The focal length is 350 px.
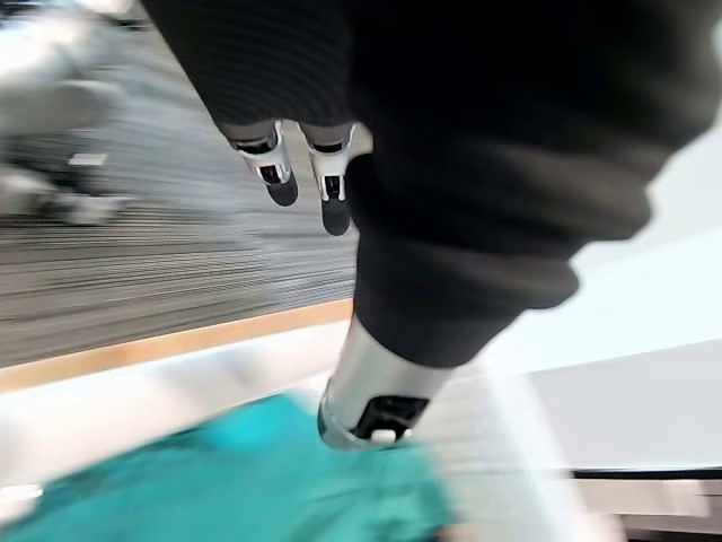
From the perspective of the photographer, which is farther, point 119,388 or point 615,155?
point 119,388

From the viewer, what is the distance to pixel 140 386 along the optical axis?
0.432 feet

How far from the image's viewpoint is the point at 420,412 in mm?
79

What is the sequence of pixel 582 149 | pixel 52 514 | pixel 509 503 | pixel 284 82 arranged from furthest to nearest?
pixel 509 503 → pixel 52 514 → pixel 284 82 → pixel 582 149

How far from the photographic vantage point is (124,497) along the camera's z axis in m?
0.107

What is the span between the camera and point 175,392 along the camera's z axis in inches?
5.41

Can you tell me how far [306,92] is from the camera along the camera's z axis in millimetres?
68

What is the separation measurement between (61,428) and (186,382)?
4.0 cm

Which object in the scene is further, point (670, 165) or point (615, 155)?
point (670, 165)

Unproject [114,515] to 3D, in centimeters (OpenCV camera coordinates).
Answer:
(-7.5, 6.6, 10.3)

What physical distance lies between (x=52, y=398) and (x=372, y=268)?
0.406ft

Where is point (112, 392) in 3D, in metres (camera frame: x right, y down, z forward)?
(-0.091, 0.036, 0.125)

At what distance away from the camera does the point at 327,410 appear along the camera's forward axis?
8.3cm

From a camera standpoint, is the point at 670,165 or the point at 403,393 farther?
the point at 670,165

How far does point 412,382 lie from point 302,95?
0.060 metres

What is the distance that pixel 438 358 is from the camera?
0.207 ft

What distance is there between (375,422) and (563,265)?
0.162 ft

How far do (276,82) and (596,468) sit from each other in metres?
0.314

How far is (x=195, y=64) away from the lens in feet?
0.217

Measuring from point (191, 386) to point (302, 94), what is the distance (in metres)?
0.123

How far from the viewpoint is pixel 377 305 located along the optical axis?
2.40 inches

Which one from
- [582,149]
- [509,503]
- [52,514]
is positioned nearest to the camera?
[582,149]

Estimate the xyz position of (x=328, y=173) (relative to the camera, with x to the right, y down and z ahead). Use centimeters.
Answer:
(-1.8, -5.5, 16.3)
